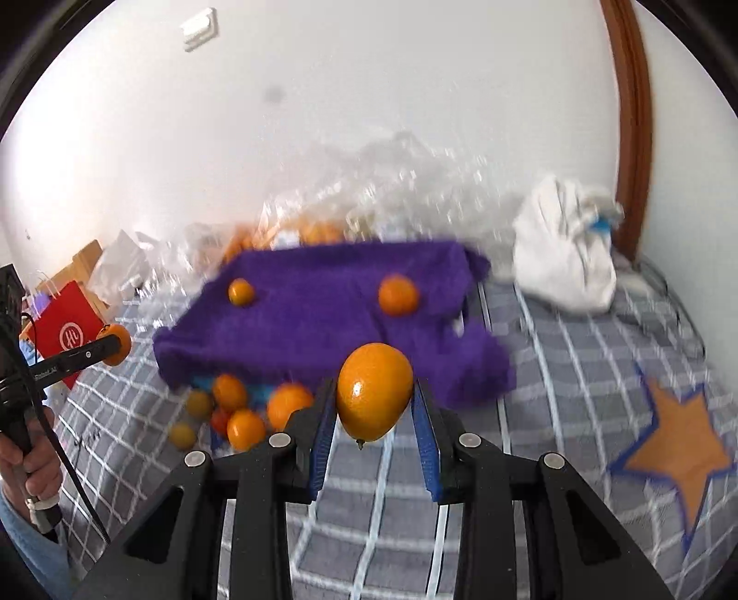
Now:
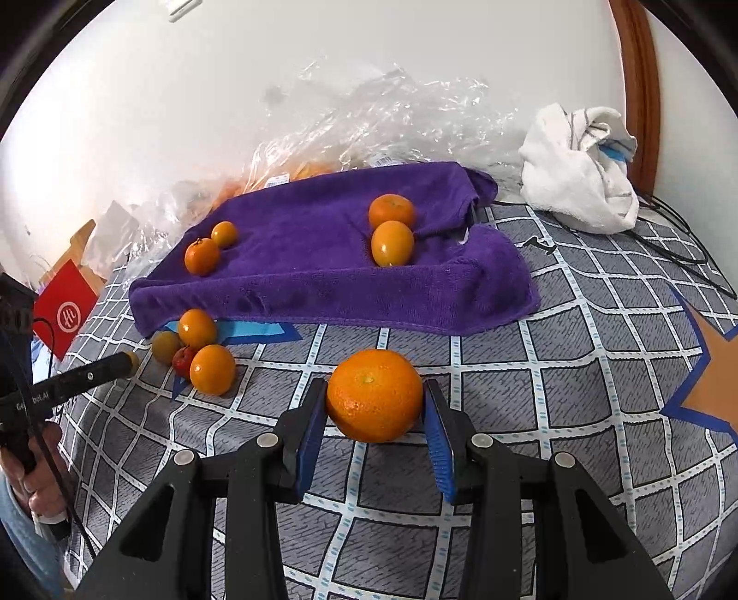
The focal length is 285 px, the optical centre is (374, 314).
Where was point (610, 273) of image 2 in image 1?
[580, 358]
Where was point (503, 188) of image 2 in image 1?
[496, 260]
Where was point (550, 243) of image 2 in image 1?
[531, 333]
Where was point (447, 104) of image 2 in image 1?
[450, 171]
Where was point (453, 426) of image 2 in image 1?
on the gripper
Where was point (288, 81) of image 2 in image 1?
[300, 133]
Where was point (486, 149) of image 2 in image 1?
[483, 217]
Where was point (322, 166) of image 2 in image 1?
[330, 225]
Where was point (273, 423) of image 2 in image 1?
hidden
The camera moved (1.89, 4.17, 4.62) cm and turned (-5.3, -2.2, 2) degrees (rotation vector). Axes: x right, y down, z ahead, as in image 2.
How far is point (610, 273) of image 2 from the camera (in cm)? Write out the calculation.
Same point in image 1: (580, 358)
Lens distortion: too large to triangulate
Estimated depth ≈ 16.3 cm
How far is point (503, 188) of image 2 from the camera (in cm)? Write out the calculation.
Same point in image 1: (496, 260)
Lens distortion: too large to triangulate
Estimated depth ≈ 29.1 cm
